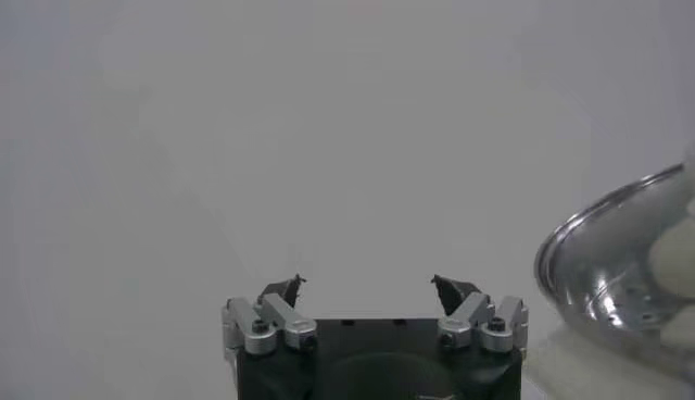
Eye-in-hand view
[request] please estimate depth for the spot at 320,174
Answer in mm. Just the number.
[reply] 520
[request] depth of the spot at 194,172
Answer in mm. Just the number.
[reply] 520
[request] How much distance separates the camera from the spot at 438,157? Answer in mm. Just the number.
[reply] 515
